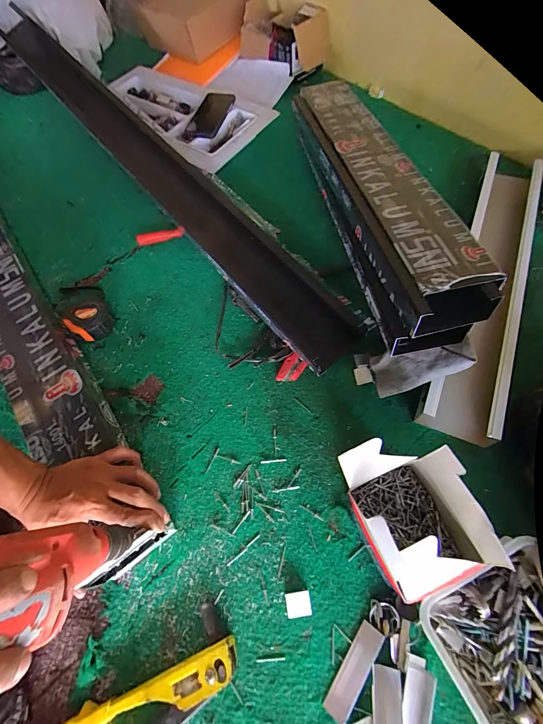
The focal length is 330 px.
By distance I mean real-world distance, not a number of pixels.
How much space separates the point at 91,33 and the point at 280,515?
121.3 centimetres

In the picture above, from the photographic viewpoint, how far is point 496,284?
40.2 centimetres

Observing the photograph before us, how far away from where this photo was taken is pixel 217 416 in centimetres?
51.7

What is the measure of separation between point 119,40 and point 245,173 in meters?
0.580

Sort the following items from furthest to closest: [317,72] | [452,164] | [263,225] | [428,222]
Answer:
[317,72] → [452,164] → [263,225] → [428,222]

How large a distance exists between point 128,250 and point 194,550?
1.856 ft

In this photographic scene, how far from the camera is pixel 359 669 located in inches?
14.48

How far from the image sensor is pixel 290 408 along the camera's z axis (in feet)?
1.692

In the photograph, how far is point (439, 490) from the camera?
363mm

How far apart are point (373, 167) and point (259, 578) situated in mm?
643

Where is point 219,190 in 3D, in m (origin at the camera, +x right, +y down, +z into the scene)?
(-0.102, -0.333, 0.639)

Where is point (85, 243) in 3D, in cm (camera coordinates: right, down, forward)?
(-39.5, -25.1, 69.6)

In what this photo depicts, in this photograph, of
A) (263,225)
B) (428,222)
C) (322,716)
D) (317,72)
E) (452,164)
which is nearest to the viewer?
(322,716)

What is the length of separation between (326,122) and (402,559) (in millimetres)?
747

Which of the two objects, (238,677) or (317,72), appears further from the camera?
(317,72)

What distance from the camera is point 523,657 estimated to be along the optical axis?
34.9 centimetres

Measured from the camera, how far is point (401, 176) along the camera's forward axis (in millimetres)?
530

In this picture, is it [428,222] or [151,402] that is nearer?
[428,222]

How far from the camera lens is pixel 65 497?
36.8 centimetres

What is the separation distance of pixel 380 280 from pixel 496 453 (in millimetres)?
300

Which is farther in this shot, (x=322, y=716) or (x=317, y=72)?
(x=317, y=72)

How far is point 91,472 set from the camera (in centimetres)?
39.8

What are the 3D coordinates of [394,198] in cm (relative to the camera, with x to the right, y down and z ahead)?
(18.9, -25.0, 50.3)
